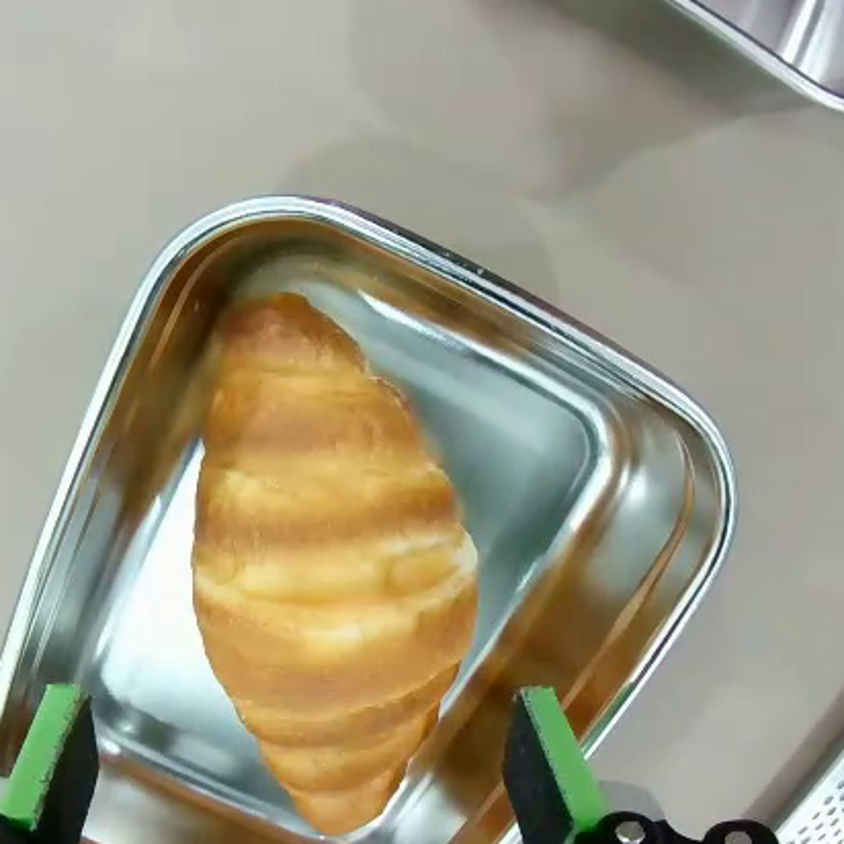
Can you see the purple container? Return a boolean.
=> false
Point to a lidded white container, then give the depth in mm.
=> I can't spot any lidded white container.
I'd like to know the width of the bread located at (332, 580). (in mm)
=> The bread located at (332, 580) is roughly 65 mm across.
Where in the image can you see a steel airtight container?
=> (97, 478)
